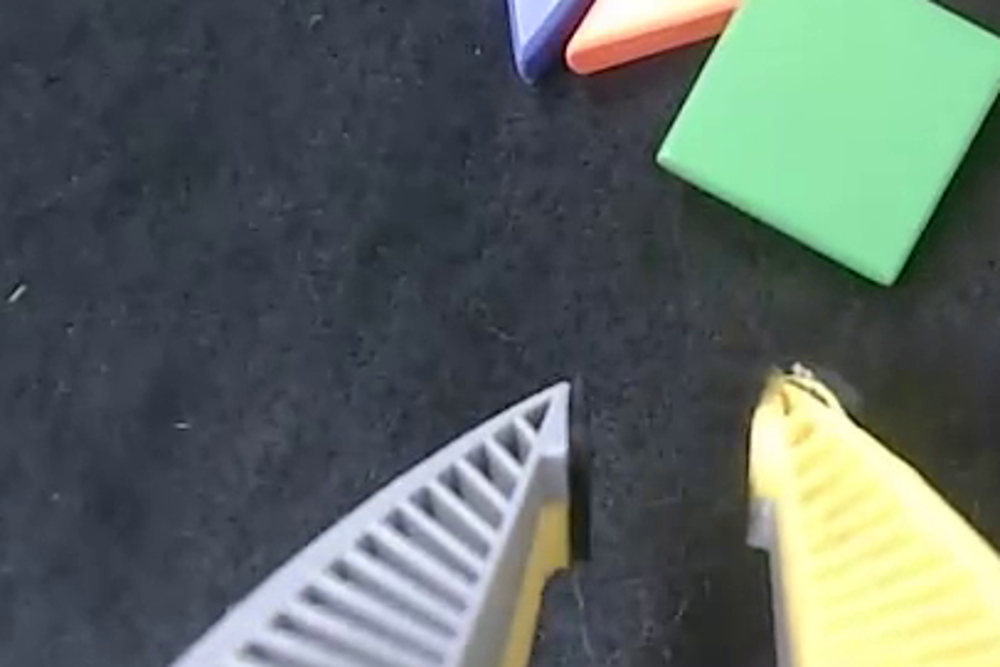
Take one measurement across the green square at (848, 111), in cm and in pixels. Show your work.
Actual size ≈ 3.4 cm
Edge pixels: (720, 42), (954, 169)
Size in the image = sqrt((954 - 720)^2 + (169 - 42)^2) = 266 px
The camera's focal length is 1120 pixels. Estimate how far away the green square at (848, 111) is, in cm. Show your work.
Depth = focal length * actual size / size in the image = 1120 * 3.4 / 266 = 14.3 cm
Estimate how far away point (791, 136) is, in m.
0.144
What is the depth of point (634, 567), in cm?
14.8
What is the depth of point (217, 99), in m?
0.168
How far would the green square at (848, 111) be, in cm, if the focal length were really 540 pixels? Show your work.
Depth = focal length * actual size / size in the image = 540 * 3.4 / 266 = 6.9 cm
